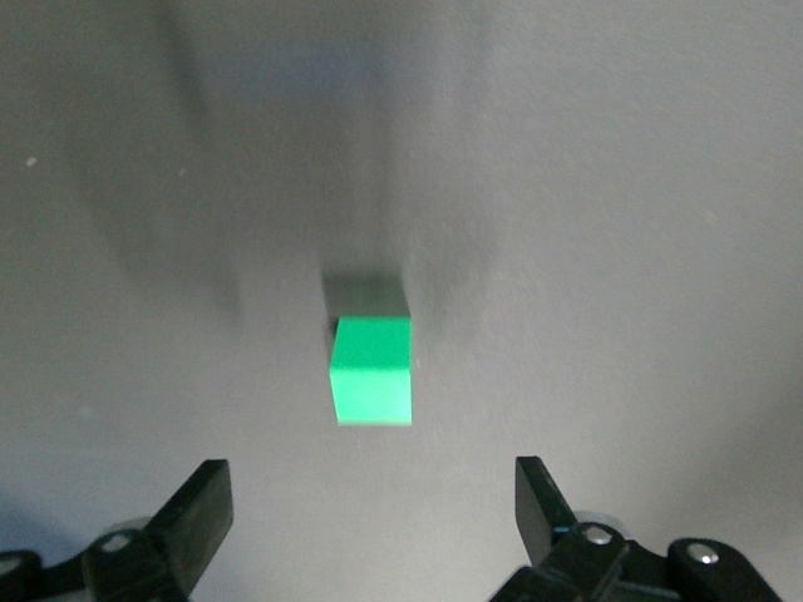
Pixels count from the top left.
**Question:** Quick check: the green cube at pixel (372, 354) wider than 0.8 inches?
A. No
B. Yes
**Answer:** B

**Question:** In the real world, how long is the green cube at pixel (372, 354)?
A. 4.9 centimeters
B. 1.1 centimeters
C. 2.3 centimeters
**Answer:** A

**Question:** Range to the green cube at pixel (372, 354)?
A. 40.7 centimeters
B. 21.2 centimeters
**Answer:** B

